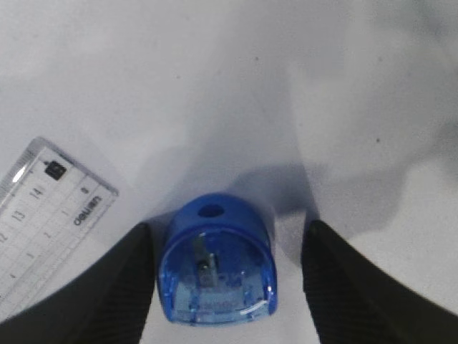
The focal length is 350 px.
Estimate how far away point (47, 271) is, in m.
0.124
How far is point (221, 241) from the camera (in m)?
0.100
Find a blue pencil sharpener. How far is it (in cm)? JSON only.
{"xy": [217, 277], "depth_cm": 10.5}
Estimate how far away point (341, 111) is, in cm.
10.5
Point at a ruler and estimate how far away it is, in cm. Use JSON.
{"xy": [53, 200], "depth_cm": 11.4}
